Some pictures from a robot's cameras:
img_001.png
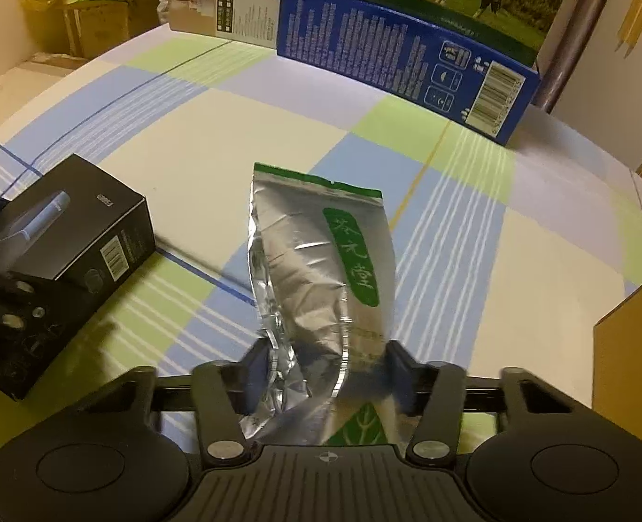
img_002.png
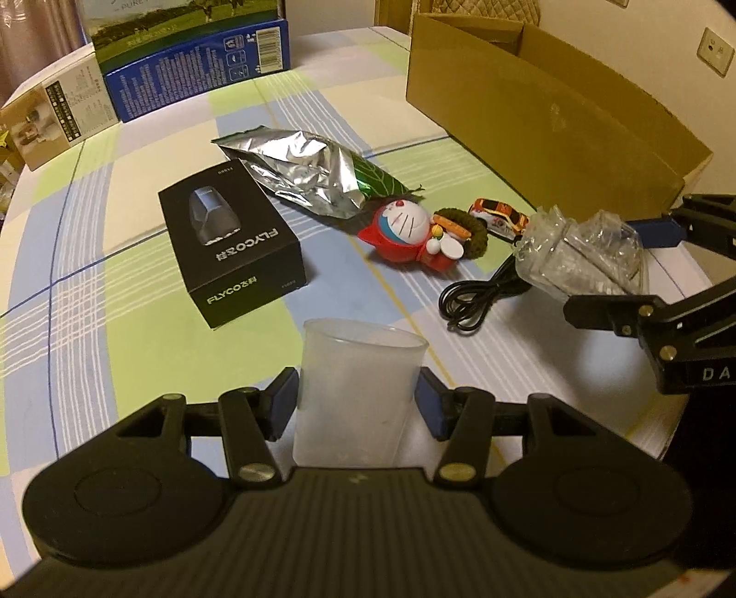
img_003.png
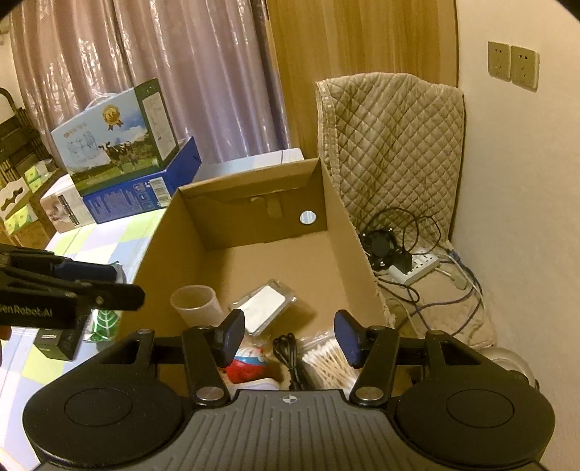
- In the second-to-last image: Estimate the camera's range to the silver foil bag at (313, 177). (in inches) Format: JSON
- {"value_in": 10.6}
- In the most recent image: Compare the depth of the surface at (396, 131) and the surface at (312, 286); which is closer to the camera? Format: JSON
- {"value": "surface at (312, 286)"}
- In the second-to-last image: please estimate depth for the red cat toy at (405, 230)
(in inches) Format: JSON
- {"value_in": 8.9}
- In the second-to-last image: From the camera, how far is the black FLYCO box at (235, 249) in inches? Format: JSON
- {"value_in": 8.3}
